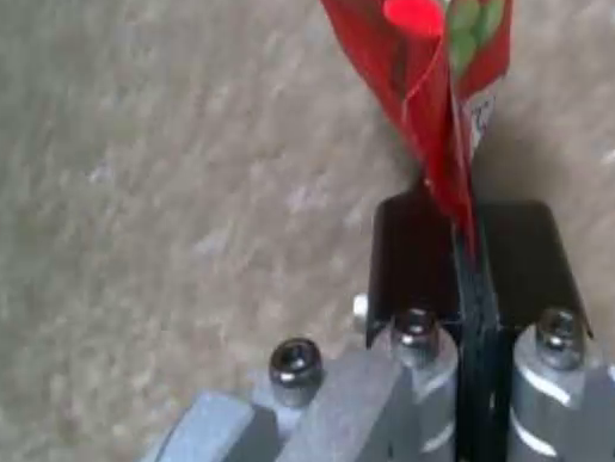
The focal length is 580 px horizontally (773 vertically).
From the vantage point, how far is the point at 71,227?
0.14 metres

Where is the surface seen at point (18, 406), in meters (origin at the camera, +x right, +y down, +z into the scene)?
(-0.056, 0.025, 0.125)

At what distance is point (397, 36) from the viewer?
9.5 centimetres

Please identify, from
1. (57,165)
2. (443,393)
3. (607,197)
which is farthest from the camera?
(57,165)

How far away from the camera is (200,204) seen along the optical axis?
13.3 cm

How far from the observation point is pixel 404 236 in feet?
0.36

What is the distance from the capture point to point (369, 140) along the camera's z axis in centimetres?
13.3

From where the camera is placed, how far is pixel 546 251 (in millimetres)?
103

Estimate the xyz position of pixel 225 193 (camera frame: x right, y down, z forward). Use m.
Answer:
(-0.018, -0.006, 0.133)

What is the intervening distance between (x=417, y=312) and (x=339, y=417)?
0.02m

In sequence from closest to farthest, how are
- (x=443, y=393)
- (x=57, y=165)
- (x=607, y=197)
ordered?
(x=443, y=393), (x=607, y=197), (x=57, y=165)

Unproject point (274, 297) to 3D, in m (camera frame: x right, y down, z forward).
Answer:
(-0.006, 0.010, 0.125)

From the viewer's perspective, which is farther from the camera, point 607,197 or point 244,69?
point 244,69

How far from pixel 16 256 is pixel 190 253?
37 millimetres

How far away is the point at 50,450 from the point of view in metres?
0.12

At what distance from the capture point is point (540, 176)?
121 millimetres

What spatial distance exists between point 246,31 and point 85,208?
48 mm

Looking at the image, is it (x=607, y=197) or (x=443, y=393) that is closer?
(x=443, y=393)

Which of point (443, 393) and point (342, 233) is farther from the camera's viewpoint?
point (342, 233)

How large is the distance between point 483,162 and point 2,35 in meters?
0.12

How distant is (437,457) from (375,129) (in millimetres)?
62

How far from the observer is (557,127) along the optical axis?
0.406 feet
